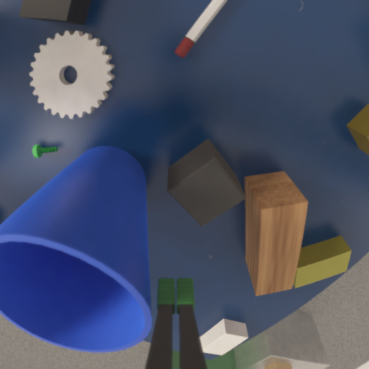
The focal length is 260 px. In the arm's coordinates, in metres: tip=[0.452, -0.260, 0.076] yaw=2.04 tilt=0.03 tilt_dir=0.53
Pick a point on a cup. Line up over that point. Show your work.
Cup: pixel (63, 284)
Going straight down, the gripper lands at: (175, 181)
Error right in the picture ≈ -0.068 m
Error up in the picture ≈ -0.030 m
Picture right, in the arm's axes = (cos(yaw), sin(yaw)) = (cos(2.04), sin(2.04)) = (-0.452, 0.892)
Picture up, in the arm's axes = (-sin(yaw), cos(yaw)) = (-0.892, -0.452)
Move = error right × picture right + error up × picture up = -0.068 × (-0.452, 0.892) + (-0.030) × (-0.892, -0.452) = (0.057, -0.047) m
Goal = tip + move = (0.452, -0.260) + (0.057, -0.047) = (0.509, -0.307) m
Length of the move = √(0.057² + (-0.047)²) = 0.074 m
Already lined up (within 0.02 m)? 0.074 ≥ 0.02, so no
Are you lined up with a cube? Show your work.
Cube: pixel (204, 184)
Going straight down, the gripper lands at: (175, 181)
Error right in the picture ≈ 0.016 m
Error up in the picture ≈ 0.016 m
Picture right, in the arm's axes = (cos(yaw), sin(yaw)) = (cos(2.04), sin(2.04)) = (-0.452, 0.892)
Picture up, in the arm's axes = (-sin(yaw), cos(yaw)) = (-0.892, -0.452)
Move = error right × picture right + error up × picture up = 0.016 × (-0.452, 0.892) + 0.016 × (-0.892, -0.452) = (-0.022, 0.007) m
Goal = tip + move = (0.452, -0.260) + (-0.022, 0.007) = (0.430, -0.253) m
Length of the move = √((-0.022)² + 0.007²) = 0.023 m
Lined up (within 0.02 m)? 0.023 ≥ 0.02, so no
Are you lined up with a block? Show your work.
Block: pixel (273, 231)
Going straight down, the gripper lands at: (175, 181)
Error right in the picture ≈ 0.063 m
Error up in the picture ≈ -0.014 m
Picture right, in the arm's axes = (cos(yaw), sin(yaw)) = (cos(2.04), sin(2.04)) = (-0.452, 0.892)
Picture up, in the arm's axes = (-sin(yaw), cos(yaw)) = (-0.892, -0.452)
Move = error right × picture right + error up × picture up = 0.063 × (-0.452, 0.892) + (-0.014) × (-0.892, -0.452) = (-0.016, 0.063) m
Goal = tip + move = (0.452, -0.260) + (-0.016, 0.063) = (0.436, -0.197) m
Length of the move = √((-0.016)² + 0.063²) = 0.065 m
Lined up (within 0.02 m)? 0.065 ≥ 0.02, so no
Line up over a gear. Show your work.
Gear: pixel (86, 68)
Going straight down, the gripper lands at: (175, 181)
Error right in the picture ≈ -0.055 m
Error up in the picture ≈ 0.083 m
Picture right, in the arm's axes = (cos(yaw), sin(yaw)) = (cos(2.04), sin(2.04)) = (-0.452, 0.892)
Picture up, in the arm's axes = (-sin(yaw), cos(yaw)) = (-0.892, -0.452)
Move = error right × picture right + error up × picture up = -0.055 × (-0.452, 0.892) + 0.083 × (-0.892, -0.452) = (-0.049, -0.087) m
Goal = tip + move = (0.452, -0.260) + (-0.049, -0.087) = (0.403, -0.347) m
Length of the move = √((-0.049)² + (-0.087)²) = 0.100 m
Already lined up (within 0.02 m)? 0.100 ≥ 0.02, so no
